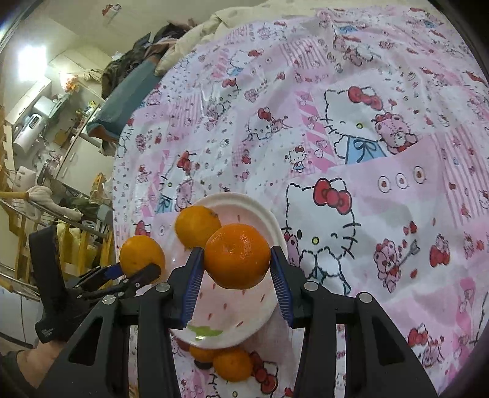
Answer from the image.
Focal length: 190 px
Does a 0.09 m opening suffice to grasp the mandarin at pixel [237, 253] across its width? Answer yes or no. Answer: yes
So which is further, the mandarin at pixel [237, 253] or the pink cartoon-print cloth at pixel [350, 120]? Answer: the pink cartoon-print cloth
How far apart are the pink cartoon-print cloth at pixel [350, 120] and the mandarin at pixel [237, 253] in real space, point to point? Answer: about 8 in
